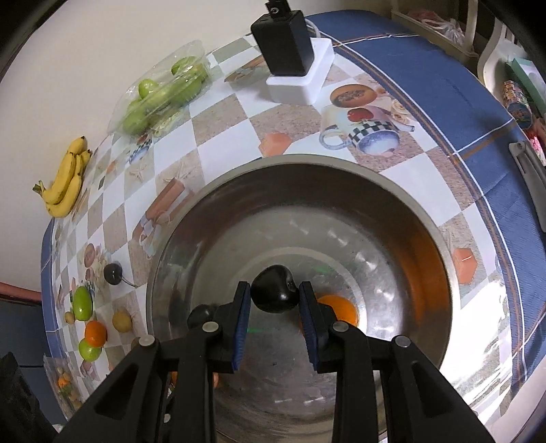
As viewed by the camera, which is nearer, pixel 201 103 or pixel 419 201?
pixel 419 201

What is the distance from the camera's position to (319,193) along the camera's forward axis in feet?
0.490

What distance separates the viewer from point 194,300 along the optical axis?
173 millimetres

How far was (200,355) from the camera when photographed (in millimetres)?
61

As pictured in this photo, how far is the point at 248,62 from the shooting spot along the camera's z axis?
23.5 cm

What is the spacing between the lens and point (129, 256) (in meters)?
0.216

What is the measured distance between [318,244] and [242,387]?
0.140m

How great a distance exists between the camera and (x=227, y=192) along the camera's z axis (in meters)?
0.158

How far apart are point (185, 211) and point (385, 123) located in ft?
0.655

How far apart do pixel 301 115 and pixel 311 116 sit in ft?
0.033

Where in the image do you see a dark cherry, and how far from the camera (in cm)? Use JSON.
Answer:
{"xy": [273, 289], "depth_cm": 11.3}

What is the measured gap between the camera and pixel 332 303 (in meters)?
0.118

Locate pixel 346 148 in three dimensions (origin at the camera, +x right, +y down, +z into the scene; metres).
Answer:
(0.065, -0.075, 0.165)

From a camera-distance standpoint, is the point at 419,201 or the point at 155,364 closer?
the point at 155,364

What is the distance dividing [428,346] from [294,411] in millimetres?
119

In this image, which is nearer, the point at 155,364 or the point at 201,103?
the point at 155,364

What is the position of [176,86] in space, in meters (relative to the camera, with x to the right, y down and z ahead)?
(-0.130, -0.202, 0.209)

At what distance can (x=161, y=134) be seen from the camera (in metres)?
0.247
